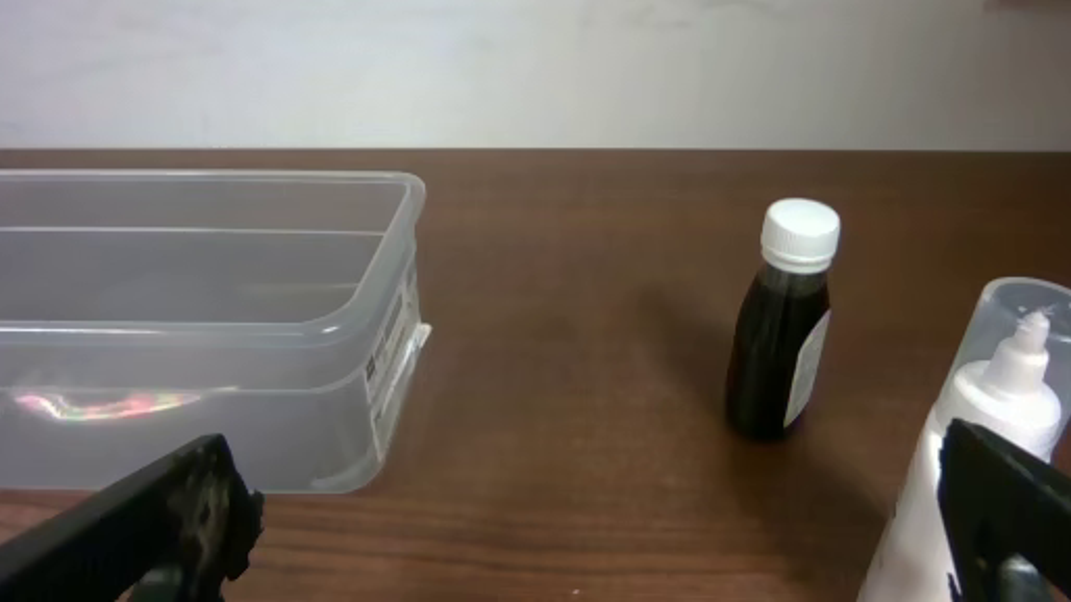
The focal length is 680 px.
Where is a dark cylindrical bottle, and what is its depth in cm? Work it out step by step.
Pixel: (786, 303)
Opposite edges: (742, 309), (825, 330)
Apparent size = √((825 - 742)² + (330 - 309)²) = 86 px
Actual size ≈ 3.7 cm
Distance from the camera = focal length · actual size / apparent size = 680 · 3.7 / 86 = 29.3 cm
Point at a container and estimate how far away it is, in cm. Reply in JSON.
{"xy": [46, 369], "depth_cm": 25.7}
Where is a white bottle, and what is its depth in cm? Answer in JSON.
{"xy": [999, 394], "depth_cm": 17.3}
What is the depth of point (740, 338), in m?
0.304
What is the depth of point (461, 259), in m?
0.464
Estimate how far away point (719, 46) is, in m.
0.583
